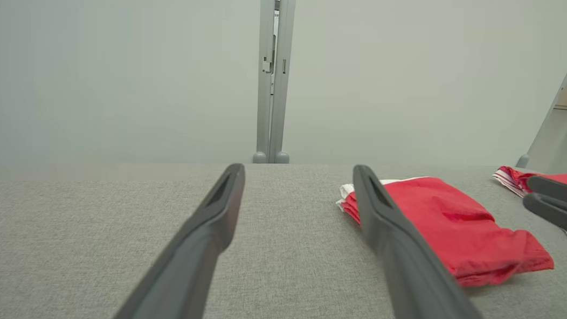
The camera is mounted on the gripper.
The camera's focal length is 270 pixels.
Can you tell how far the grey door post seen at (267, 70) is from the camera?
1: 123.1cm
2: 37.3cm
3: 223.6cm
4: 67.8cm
4
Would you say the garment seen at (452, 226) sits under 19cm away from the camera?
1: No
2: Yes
1
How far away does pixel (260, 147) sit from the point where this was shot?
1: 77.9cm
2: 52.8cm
1
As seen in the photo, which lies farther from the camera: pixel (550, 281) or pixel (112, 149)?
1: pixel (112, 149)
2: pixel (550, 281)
1
